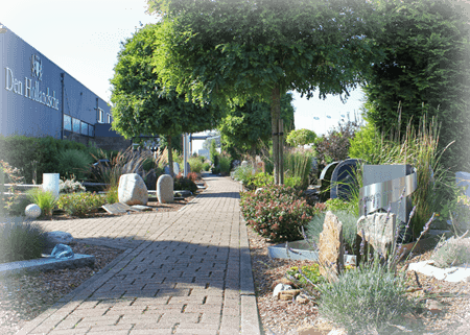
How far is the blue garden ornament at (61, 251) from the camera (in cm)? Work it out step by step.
Edge pixels: (50, 255), (74, 253)
Physical span ≈ 30.2 cm
Apparent span = √((74 - 50)² + (255 - 253)²) = 24 px
Focal length ≈ 350 px
Depth = focal length · physical span / apparent span = 350 · 30.2 / 24 = 440.4 cm
